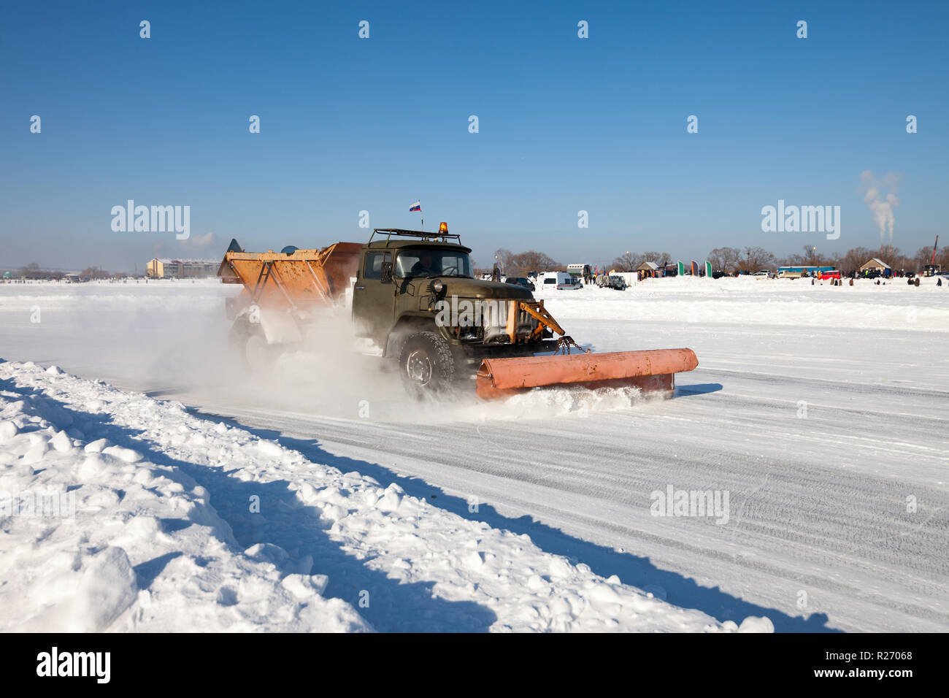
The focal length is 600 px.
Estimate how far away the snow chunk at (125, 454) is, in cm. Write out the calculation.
Edges: (105, 447), (141, 460)
Actual size ~ 29.5 cm
Size in pixels = sqrt((141 - 105)**2 + (460 - 447)**2) = 38 px
Distance from the camera = focal length * actual size / size in pixels = 600 * 29.5 / 38 = 465.8 cm
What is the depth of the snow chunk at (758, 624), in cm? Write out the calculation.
Edges: (738, 627), (774, 627)
Actual size ~ 16.3 cm
Size in pixels = 774 - 738 = 36 px
Distance from the camera = focal length * actual size / size in pixels = 600 * 16.3 / 36 = 271.7 cm
